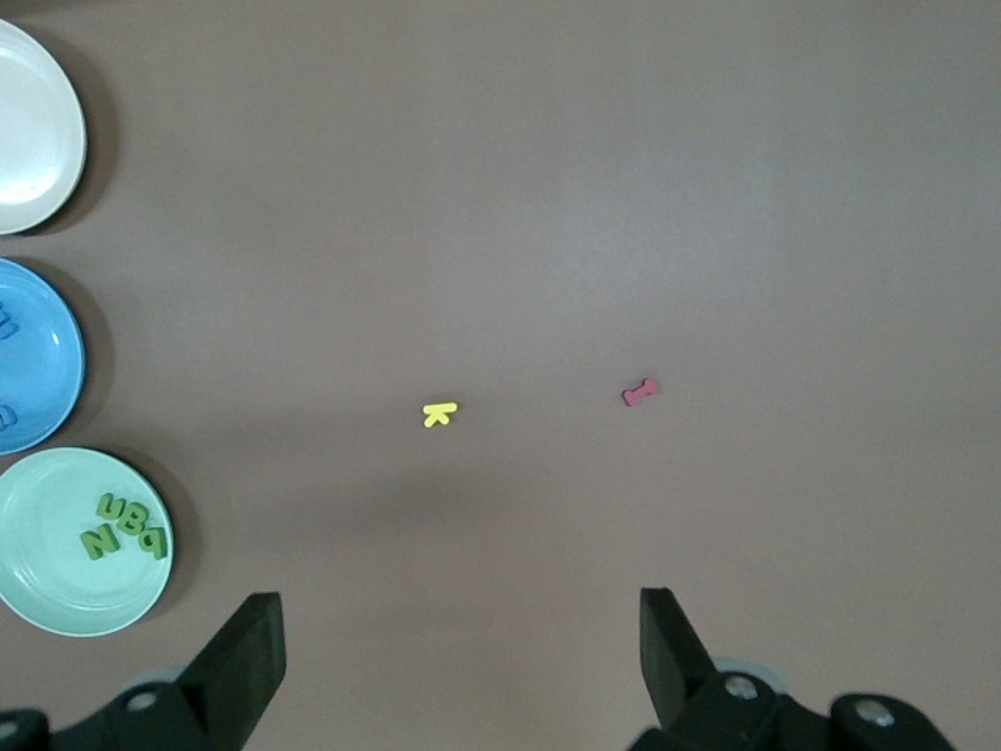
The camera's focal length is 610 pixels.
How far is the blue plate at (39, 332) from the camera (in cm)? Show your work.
Real span ≈ 15.7 cm
Opposite edges: (42, 280), (42, 440)
Span in pixels = 440 - 280 = 160 px
Depth = focal length × real span / span in pixels = 610 × 15.7 / 160 = 59.9 cm
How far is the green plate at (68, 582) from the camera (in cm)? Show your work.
Real span ≈ 19.6 cm
Opposite edges: (86, 449), (86, 636)
Span in pixels = 636 - 449 = 187 px
Depth = focal length × real span / span in pixels = 610 × 19.6 / 187 = 63.9 cm
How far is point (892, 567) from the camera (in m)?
0.610
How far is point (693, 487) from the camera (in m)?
0.607
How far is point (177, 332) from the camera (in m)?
0.606
